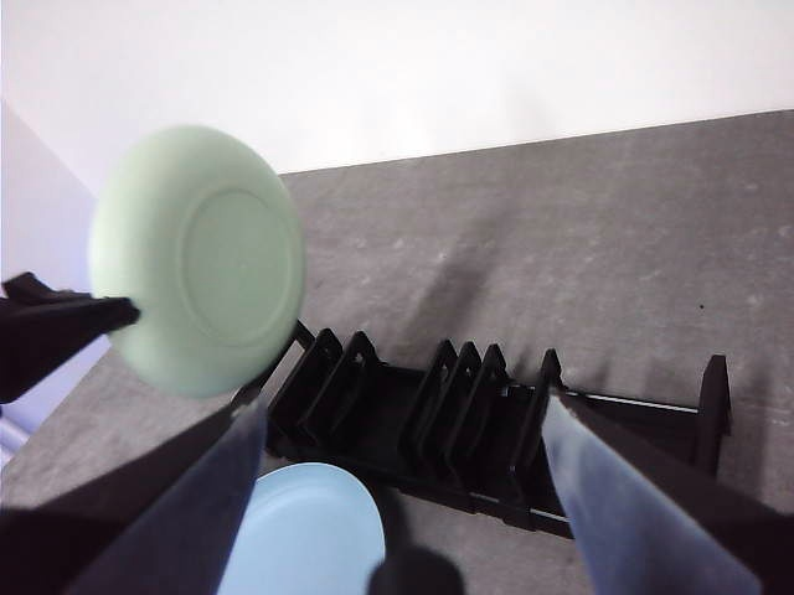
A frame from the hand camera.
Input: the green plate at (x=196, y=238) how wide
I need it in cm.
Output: 15.5 cm
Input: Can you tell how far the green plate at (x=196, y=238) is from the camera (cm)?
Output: 36.9 cm
